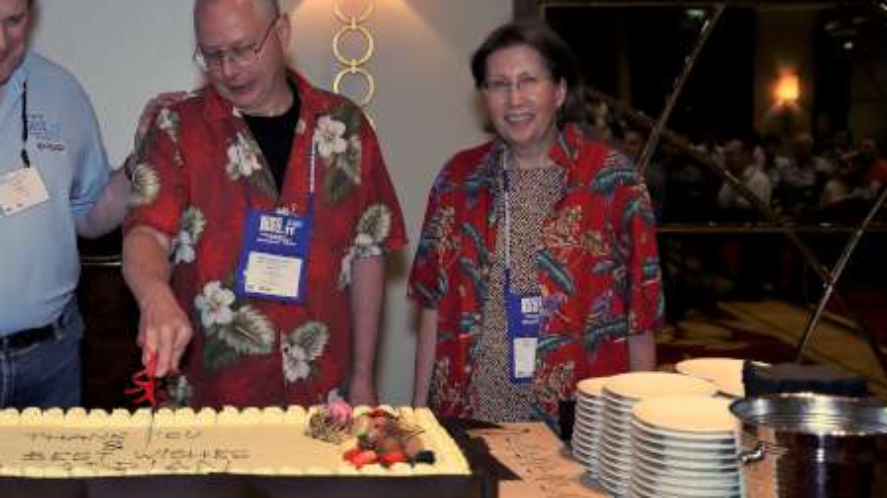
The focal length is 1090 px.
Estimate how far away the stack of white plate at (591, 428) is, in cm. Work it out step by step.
Edge pixels: (602, 377), (591, 477)
Real span ~ 15.5 cm
Apparent span = sqrt((602 - 591)**2 + (477 - 377)**2) = 101 px
Distance from the camera = focal length * real span / apparent span = 1090 * 15.5 / 101 = 167.3 cm
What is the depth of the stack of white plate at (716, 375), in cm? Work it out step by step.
Edge pixels: (674, 370), (743, 372)
Real span ~ 11.0 cm
Apparent span = sqrt((743 - 674)**2 + (372 - 370)**2) = 69 px
Distance from the camera = focal length * real span / apparent span = 1090 * 11.0 / 69 = 173.8 cm
